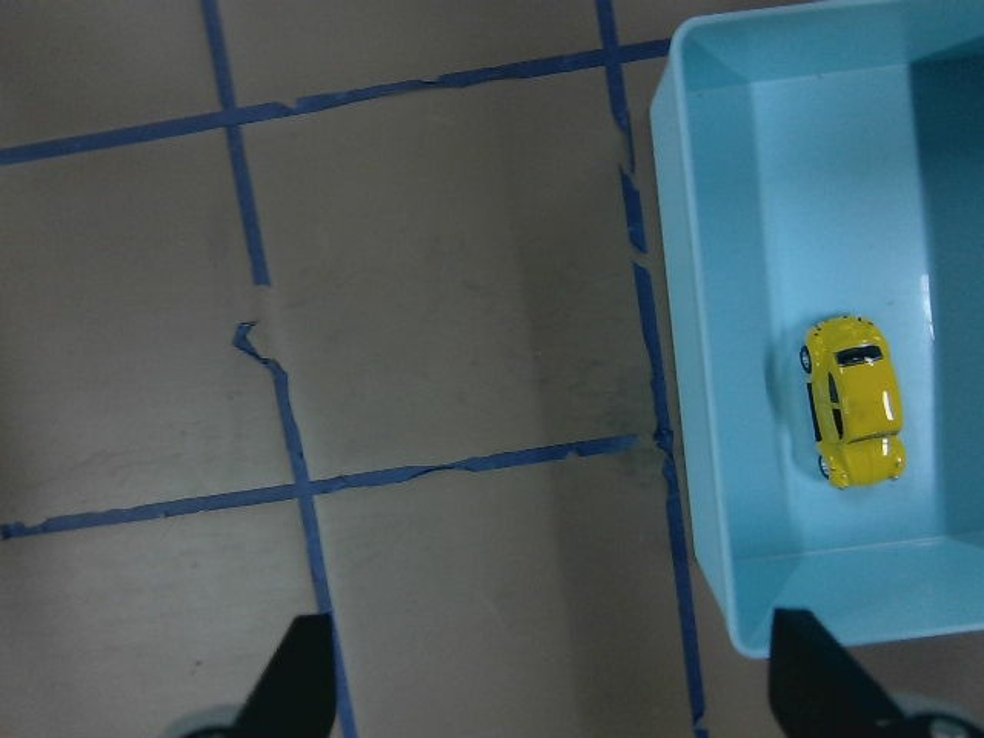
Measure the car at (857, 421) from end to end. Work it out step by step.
Physical size ≈ 10.5 cm
Endpoints: (839, 316), (869, 483)
Apparent size = √((869 - 839)² + (483 - 316)²) = 170 px
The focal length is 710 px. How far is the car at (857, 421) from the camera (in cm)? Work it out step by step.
Distance = focal length · physical size / apparent size = 710 · 10.5 / 170 = 43.9 cm
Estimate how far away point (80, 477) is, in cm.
46.9
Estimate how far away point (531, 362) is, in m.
0.456
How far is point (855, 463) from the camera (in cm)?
43.4
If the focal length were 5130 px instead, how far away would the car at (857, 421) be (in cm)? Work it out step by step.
Distance = focal length · physical size / apparent size = 5130 · 10.5 / 170 = 316.9 cm
